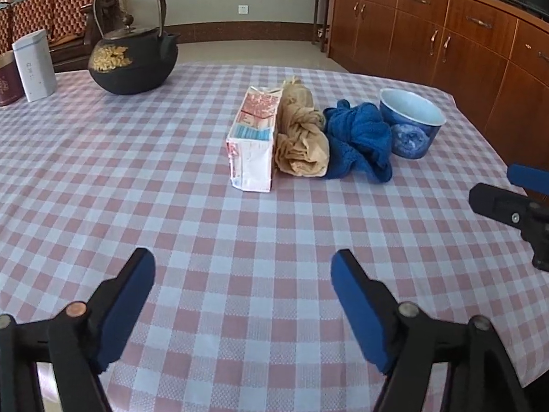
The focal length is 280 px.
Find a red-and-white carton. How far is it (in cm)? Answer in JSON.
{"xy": [254, 141], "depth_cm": 20.8}
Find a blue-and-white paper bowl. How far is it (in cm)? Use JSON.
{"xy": [412, 127], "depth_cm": 24.7}
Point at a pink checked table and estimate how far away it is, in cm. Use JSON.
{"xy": [110, 187], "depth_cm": 24.3}
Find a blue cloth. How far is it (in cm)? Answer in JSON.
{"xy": [361, 141], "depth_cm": 24.5}
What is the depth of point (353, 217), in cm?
21.4
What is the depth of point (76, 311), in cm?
6.8
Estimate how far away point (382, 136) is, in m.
0.244
